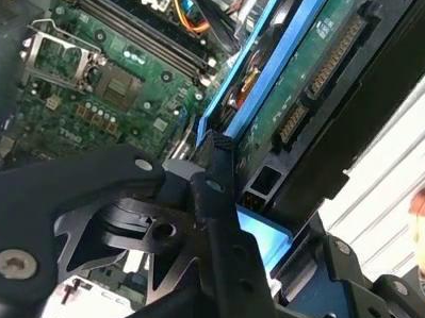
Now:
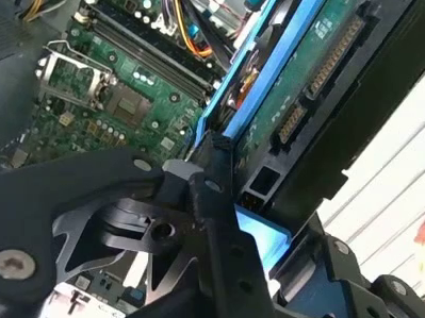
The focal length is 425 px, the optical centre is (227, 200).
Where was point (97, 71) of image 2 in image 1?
[85, 51]
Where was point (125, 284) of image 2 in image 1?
[125, 270]
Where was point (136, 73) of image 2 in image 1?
[127, 52]
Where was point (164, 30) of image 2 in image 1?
[156, 5]
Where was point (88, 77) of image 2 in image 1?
[76, 57]
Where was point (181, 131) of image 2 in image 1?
[175, 111]
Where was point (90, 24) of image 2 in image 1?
[76, 1]
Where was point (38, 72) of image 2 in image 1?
[23, 54]
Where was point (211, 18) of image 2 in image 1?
out of view
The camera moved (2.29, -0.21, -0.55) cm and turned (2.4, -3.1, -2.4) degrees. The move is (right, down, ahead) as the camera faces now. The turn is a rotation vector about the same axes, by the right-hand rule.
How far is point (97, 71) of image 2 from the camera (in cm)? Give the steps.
Match in image 1: (85, 51)
Lens distortion: small
Corrected for the turn = (85, 51) rotated by (-2.4, 3.1, 2.4) degrees = (118, 68)
Shift in x = 118 - 97 = 21 px
Pixels from centre = 118 - 227 = -109 px
Depth = (focal length · move right - pixels from centre · move ahead) / shift = (425 · 2.29 - (-109) · (-0.55)) / 21 = (973.25 - 59.95) / 21 = 913.3 / 21 = 43.5 cm
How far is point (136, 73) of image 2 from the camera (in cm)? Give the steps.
Match in image 1: (127, 52)
Lens distortion: small
Corrected for the turn = (127, 52) rotated by (-2.4, 3.1, 2.4) degrees = (158, 70)
Shift in x = 158 - 136 = 22 px
Pixels from centre = 158 - 227 = -69 px
Depth = (focal length · move right - pixels from centre · move ahead) / shift = (425 · 2.29 - (-69) · (-0.55)) / 22 = (973.25 - 37.95) / 22 = 935.3 / 22 = 42.5 cm
